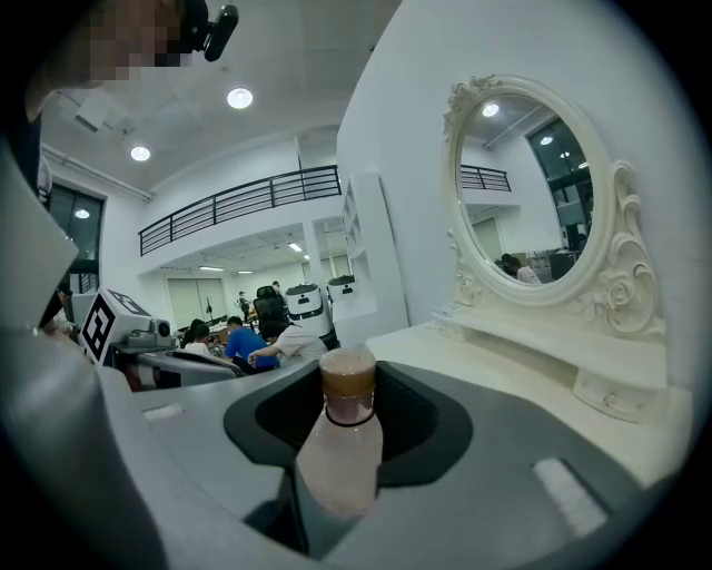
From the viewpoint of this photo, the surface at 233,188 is 317.1 cm away.
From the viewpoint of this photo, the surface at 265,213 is 325.1 cm away.
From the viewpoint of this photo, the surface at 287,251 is 449.0 cm away.
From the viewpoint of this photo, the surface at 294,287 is 253.5 cm away.
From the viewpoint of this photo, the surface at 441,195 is 61.7 cm away.
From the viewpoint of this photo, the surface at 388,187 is 118.8 cm away.
